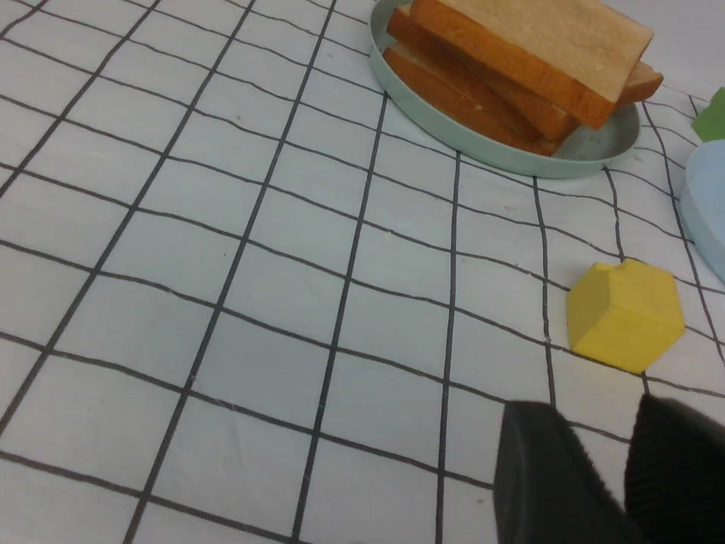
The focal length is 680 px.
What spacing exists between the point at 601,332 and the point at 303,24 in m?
0.264

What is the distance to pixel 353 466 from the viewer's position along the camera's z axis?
0.727ft

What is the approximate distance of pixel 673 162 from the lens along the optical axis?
0.469m

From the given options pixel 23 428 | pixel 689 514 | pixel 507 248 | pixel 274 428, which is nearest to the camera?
pixel 689 514

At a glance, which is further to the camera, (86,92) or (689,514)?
(86,92)

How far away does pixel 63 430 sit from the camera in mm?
193

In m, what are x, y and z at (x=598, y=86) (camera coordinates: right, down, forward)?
(0.115, -0.091, 0.343)

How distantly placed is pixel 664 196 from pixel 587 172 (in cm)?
5.8

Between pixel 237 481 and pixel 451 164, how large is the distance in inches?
9.11

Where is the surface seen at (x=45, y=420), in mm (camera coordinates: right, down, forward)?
(-91, 43, 193)

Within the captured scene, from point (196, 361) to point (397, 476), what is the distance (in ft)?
0.253

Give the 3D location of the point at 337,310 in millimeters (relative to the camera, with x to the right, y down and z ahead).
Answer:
(-10, 15, 269)

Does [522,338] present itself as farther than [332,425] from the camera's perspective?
Yes

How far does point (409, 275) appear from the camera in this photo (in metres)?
0.300

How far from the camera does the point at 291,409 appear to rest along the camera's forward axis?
22.8 cm

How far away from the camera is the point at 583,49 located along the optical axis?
36.1 centimetres

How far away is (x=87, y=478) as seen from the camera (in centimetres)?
18.8

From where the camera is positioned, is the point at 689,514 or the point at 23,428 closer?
the point at 689,514

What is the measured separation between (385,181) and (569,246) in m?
0.103

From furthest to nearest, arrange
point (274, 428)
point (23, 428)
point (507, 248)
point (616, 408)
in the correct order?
point (507, 248), point (616, 408), point (274, 428), point (23, 428)

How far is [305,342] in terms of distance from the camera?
25.1 centimetres

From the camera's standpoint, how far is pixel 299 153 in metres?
0.335

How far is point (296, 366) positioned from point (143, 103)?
15.7 cm
